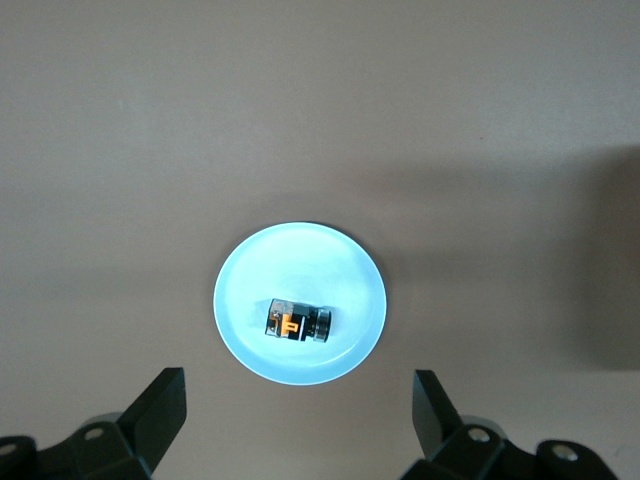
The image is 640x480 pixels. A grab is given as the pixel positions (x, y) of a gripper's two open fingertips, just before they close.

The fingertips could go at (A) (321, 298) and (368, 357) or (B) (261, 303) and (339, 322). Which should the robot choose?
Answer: B

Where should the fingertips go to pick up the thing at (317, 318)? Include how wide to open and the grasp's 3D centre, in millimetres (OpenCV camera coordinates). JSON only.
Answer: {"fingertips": [[289, 347], [310, 285]], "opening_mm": 78, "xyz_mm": [-26, 80, 428]}

